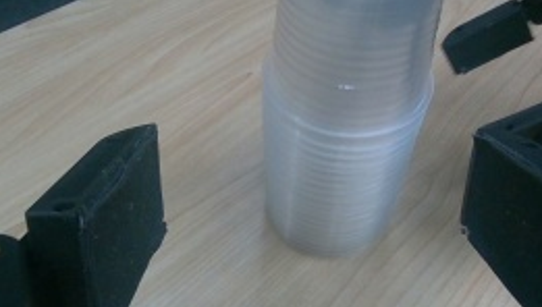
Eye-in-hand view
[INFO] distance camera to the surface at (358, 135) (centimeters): 17
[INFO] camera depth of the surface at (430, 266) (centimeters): 24
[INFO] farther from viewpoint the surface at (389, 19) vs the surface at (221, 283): surface at (221, 283)
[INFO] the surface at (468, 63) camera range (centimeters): 23
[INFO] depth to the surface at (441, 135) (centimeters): 30
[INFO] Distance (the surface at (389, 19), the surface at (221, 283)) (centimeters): 16
